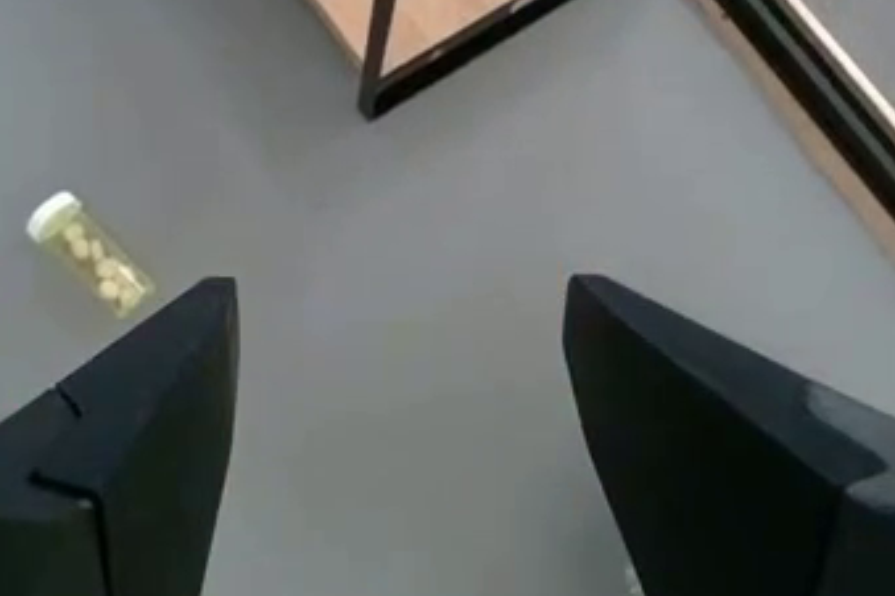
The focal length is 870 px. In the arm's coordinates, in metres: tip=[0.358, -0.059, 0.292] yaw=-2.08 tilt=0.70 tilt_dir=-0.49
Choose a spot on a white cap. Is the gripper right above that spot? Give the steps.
White cap: at (62, 204)
Spot straight below the gripper: (373, 436)
Gap right in the picture ≈ -0.143 m
Gap up in the picture ≈ 0.101 m
Picture right, in the arm's axes = (cos(yaw), sin(yaw)) = (cos(-2.08), sin(-2.08)) = (-0.487, -0.873)
Picture up, in the arm's axes = (-sin(yaw), cos(yaw)) = (0.873, -0.487)
Move = gap right * picture right + gap up * picture up = -0.143 * (-0.487, -0.873) + 0.101 * (0.873, -0.487) = (0.158, 0.076) m
Target = tip + move = (0.358, -0.059) + (0.158, 0.076) = (0.516, 0.017) m
Length of the move = sqrt(0.158^2 + 0.076^2) = 0.175 m
Lined up (within 0.02 m)? 0.175 >= 0.02, so no
